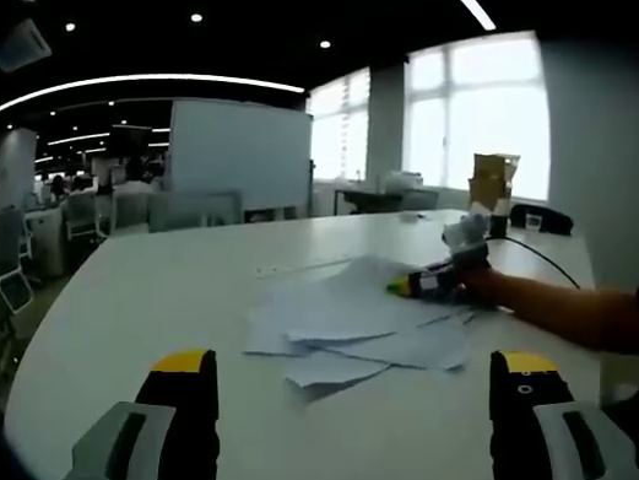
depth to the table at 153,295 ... 0.39 metres.
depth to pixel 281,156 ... 1.48 metres.
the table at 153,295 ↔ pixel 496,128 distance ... 2.69 metres.
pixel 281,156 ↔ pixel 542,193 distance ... 2.13 metres.
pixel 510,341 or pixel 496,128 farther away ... Pixel 496,128.
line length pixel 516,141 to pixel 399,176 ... 1.27 metres.
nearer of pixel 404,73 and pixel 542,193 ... Pixel 542,193.
